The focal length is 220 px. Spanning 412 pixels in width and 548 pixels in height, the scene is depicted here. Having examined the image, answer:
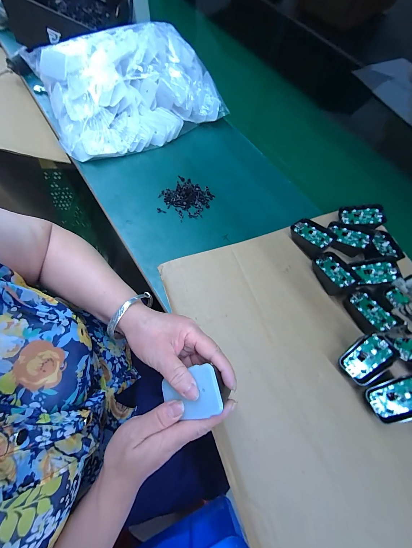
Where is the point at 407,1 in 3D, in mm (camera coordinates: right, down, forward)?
(802, -1084, 884)

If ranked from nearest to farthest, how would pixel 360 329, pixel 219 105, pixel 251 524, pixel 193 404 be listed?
1. pixel 193 404
2. pixel 251 524
3. pixel 360 329
4. pixel 219 105

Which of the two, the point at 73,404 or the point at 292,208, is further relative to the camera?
the point at 292,208

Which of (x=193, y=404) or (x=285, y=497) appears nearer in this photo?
(x=193, y=404)

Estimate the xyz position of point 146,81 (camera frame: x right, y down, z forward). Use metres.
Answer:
(-0.123, -0.399, 0.460)

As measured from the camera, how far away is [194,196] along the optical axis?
1.385 feet

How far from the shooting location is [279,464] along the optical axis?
27.2cm

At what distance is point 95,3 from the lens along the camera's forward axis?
0.576 metres

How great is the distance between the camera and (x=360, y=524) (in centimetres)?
25.6

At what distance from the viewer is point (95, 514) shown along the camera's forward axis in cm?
20.0

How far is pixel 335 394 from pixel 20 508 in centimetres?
34.5

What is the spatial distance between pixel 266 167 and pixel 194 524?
71.2cm

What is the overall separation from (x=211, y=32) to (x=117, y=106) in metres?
0.630

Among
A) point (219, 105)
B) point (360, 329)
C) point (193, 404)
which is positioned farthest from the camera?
point (219, 105)

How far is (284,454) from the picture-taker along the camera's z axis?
0.898ft

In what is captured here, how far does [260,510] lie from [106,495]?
0.578ft

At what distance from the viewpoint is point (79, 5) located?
21.95 inches

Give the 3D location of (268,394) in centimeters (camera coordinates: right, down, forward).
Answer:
(8.3, 16.0, 29.6)

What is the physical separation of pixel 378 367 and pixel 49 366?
1.280 feet

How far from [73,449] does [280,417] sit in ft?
0.769

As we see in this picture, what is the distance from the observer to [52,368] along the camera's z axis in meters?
0.212

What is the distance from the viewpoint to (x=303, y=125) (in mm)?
830

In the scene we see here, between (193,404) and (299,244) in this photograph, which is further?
(299,244)
